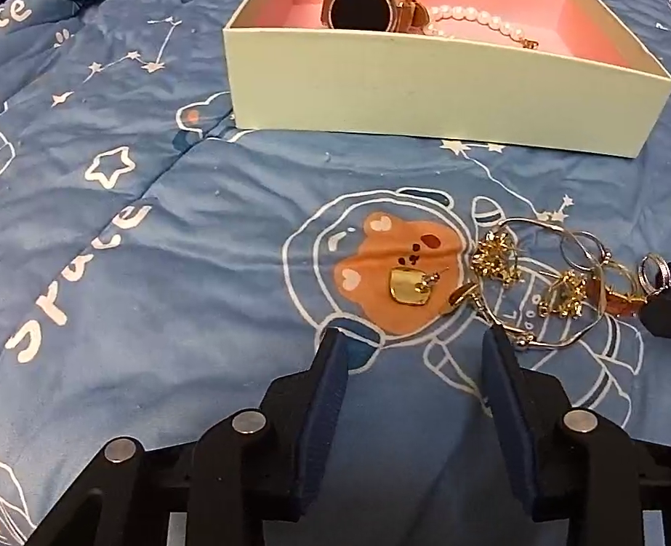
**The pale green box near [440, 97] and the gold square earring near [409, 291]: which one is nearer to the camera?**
gold square earring

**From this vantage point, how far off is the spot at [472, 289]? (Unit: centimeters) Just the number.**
14.1

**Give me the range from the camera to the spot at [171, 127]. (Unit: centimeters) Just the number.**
18.5

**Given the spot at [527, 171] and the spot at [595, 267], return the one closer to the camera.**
spot at [595, 267]

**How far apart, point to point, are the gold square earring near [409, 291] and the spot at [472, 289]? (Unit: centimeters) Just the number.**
2.1

